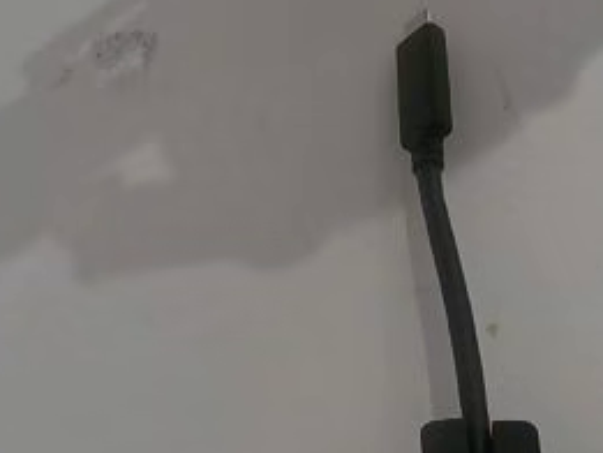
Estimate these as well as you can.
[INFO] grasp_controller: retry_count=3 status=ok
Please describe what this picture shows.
A dark cable with a connector at its end extends over a pale, partly shadowed surface, with dark gripper fingers visible at the bottom edge.
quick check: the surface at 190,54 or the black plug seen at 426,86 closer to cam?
The black plug seen at 426,86
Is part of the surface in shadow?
Yes, part of it is.
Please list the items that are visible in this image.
Cable with connector, gripper fingers, pale surface
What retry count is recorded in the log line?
The recorded retry count is 3.
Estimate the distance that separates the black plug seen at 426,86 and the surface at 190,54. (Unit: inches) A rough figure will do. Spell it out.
Three inches
